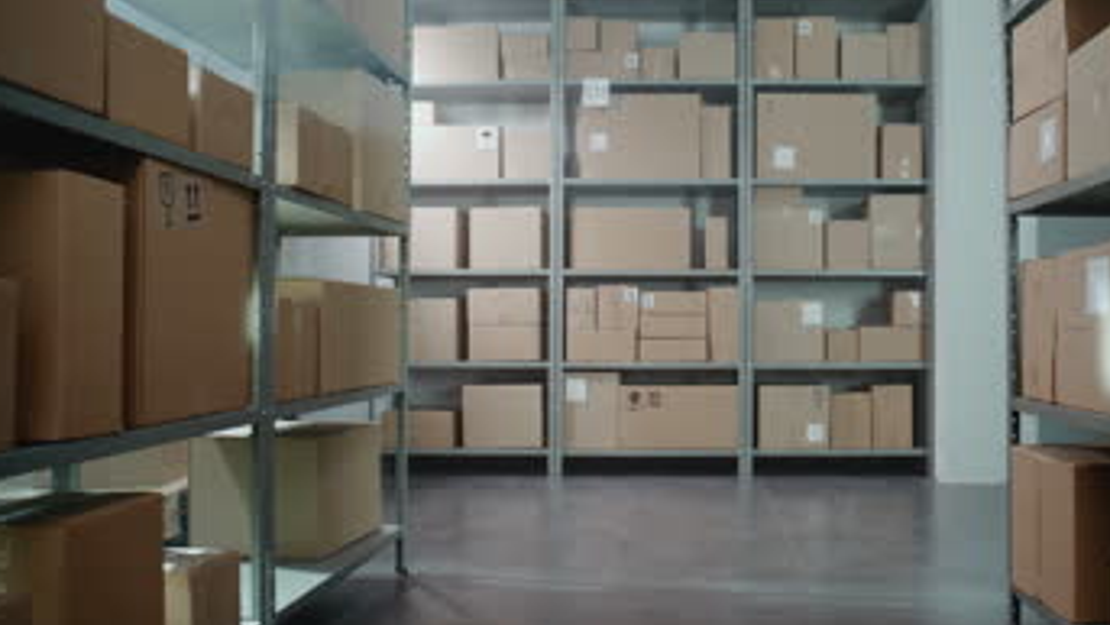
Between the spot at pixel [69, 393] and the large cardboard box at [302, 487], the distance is 1.20 metres.
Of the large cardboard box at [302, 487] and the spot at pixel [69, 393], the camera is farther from the large cardboard box at [302, 487].
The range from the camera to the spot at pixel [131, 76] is 2.05 metres.
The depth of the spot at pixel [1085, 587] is 2.53 metres.
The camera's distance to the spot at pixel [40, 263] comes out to 1.88 metres.
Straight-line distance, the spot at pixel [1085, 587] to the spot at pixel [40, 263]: 2.30 metres.
